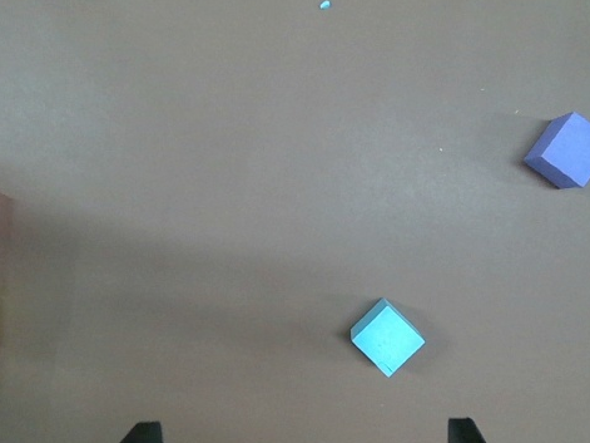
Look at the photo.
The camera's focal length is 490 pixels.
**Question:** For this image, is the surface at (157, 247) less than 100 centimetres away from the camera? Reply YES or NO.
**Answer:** YES

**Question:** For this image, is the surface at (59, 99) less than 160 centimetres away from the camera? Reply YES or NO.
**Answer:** YES

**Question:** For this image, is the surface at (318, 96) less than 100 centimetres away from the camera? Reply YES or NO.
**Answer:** YES

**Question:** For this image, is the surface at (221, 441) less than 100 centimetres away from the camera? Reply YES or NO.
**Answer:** YES

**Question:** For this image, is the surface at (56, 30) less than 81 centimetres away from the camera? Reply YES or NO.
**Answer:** YES

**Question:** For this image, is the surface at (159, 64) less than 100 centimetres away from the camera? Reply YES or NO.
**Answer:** YES

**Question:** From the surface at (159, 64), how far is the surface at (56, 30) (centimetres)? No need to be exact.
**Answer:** approximately 13 centimetres

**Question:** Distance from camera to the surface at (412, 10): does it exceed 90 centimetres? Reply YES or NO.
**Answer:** NO

